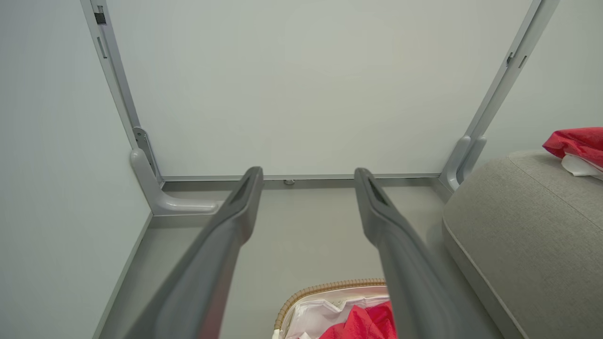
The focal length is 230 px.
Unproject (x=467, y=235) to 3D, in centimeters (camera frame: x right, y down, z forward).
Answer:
(37.6, 16.9, 51.1)

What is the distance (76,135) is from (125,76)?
0.24 meters

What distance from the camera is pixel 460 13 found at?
0.53 metres

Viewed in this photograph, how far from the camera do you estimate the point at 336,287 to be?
394 millimetres

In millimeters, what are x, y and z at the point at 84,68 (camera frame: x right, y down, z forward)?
(-332, -142, 331)

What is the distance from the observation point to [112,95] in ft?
1.31

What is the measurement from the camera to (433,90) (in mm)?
636

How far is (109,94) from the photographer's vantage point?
39.1cm

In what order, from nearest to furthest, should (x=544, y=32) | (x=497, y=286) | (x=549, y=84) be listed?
(x=497, y=286) → (x=544, y=32) → (x=549, y=84)

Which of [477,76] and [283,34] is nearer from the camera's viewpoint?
[283,34]

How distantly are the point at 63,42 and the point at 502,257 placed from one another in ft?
2.65

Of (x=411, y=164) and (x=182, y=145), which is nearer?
(x=182, y=145)

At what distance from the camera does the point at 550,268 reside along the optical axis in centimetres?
34.8

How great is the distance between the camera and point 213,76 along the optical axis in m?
0.52

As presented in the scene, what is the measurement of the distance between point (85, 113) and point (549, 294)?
79.4 centimetres

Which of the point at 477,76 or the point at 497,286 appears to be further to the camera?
the point at 477,76

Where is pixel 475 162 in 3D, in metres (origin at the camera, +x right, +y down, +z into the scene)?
(0.623, 0.005, 0.809)

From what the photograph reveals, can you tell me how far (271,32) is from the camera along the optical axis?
49.1 cm

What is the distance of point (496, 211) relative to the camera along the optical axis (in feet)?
1.47

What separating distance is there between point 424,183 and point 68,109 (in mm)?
1019

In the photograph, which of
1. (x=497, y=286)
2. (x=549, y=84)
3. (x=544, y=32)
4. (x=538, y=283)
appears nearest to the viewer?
(x=538, y=283)

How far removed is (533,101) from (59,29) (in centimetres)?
115.3

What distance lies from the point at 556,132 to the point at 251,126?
0.66 m
